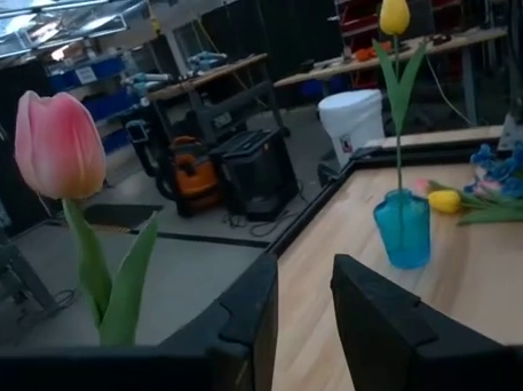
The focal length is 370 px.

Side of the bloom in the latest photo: left.
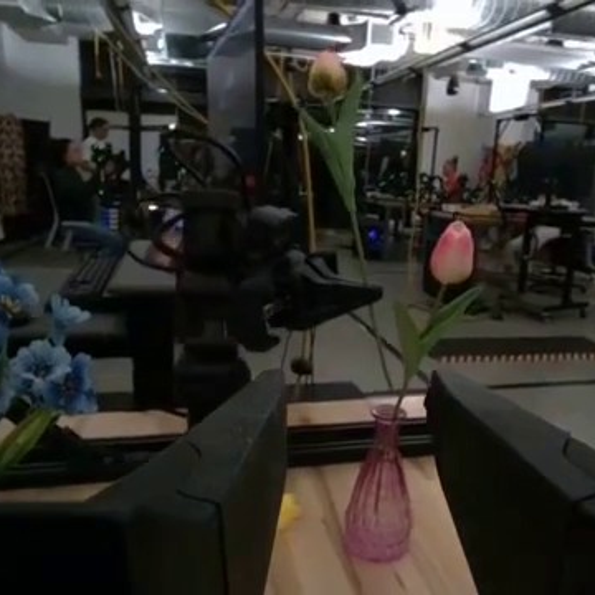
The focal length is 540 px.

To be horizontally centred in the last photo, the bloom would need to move left.
